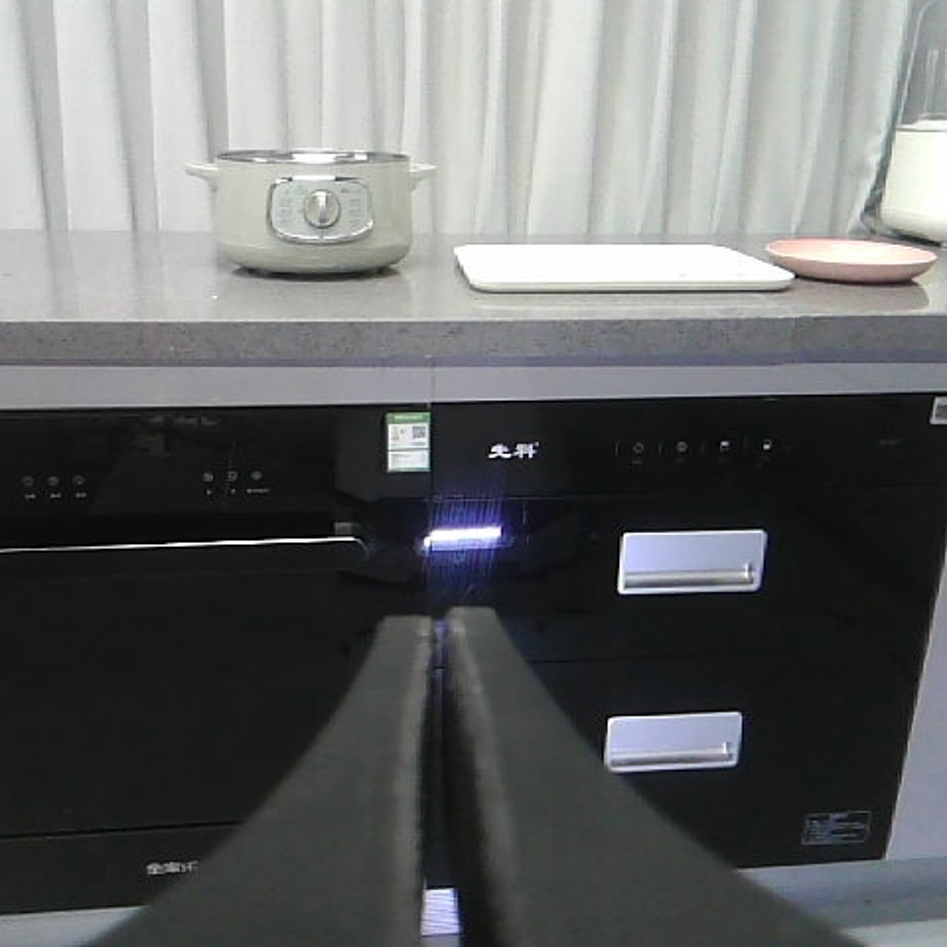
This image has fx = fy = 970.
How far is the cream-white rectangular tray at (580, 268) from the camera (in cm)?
116.6
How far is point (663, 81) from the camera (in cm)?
150.0
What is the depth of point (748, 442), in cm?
104.8
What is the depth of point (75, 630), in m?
1.035
